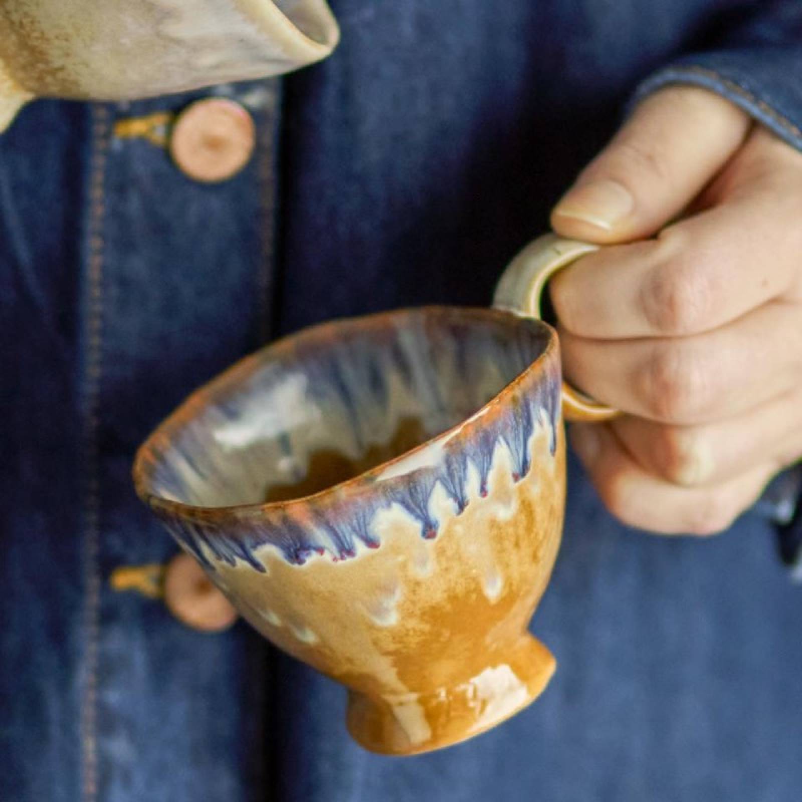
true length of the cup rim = 8.8 centimeters.
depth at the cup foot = 33.0 centimeters.
